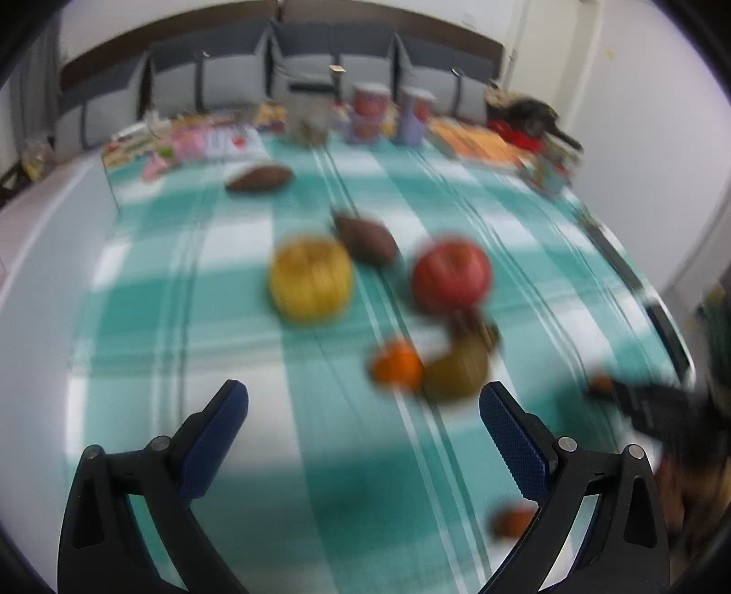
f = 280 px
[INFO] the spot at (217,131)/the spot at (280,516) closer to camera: The spot at (280,516)
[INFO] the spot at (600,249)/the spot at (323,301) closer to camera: The spot at (323,301)
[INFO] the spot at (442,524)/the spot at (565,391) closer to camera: The spot at (442,524)
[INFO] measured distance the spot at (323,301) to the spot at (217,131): 41.5 cm
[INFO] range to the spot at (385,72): 100.8 cm
